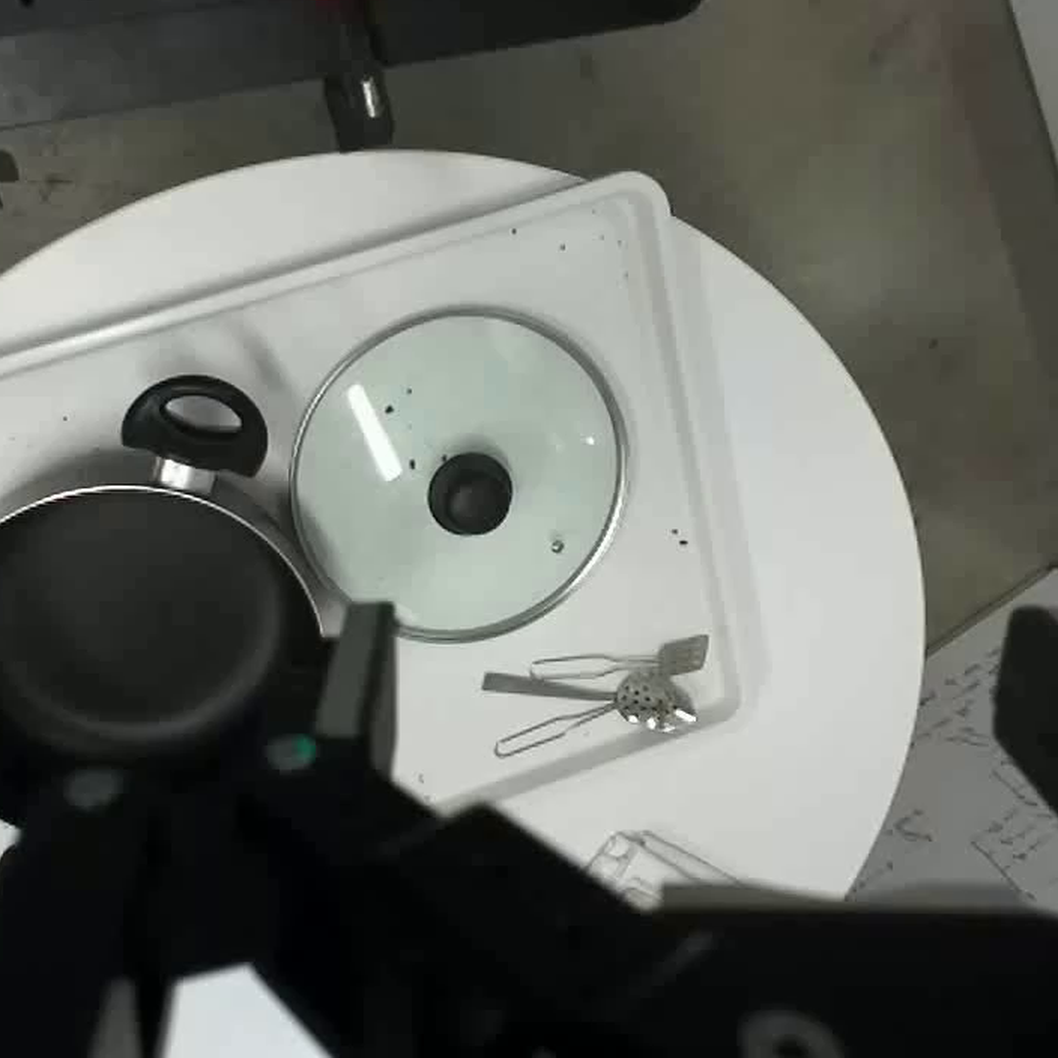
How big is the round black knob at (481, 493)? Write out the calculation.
Actual size ≈ 5.9 cm
Endpoints: (429, 493), (511, 493)
Size in pixels = 511 − 429 = 82 px
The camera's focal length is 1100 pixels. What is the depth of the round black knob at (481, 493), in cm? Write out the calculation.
Depth = focal length × actual size ÷ size in pixels = 1100 × 5.9 ÷ 82 = 79.1 cm
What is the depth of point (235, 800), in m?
0.114
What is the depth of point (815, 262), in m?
1.512
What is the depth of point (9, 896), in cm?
9.4
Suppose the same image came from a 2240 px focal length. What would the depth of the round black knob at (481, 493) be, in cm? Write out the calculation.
Depth = focal length × actual size ÷ size in pixels = 2240 × 5.9 ÷ 82 = 161.2 cm
